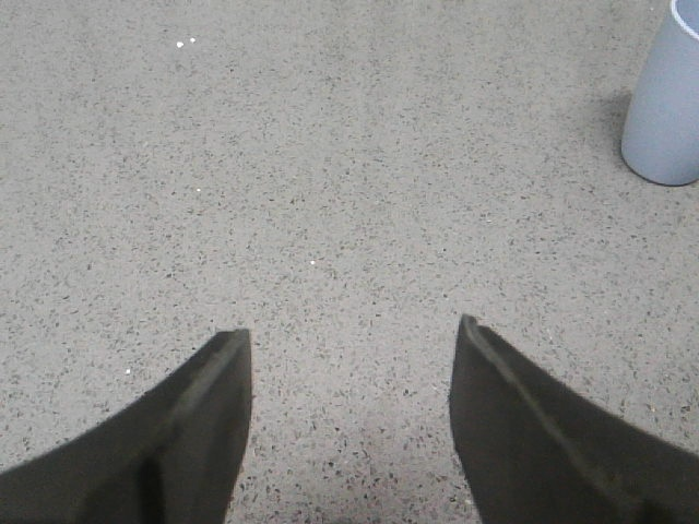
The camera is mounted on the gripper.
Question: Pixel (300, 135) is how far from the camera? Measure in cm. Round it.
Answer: 39 cm

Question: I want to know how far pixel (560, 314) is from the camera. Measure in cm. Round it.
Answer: 30 cm

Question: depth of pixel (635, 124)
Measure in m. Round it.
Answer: 0.34 m

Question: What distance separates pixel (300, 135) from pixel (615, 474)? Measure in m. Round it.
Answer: 0.34 m

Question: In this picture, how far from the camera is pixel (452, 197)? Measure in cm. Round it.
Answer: 35 cm

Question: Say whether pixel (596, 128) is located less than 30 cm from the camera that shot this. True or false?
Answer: False

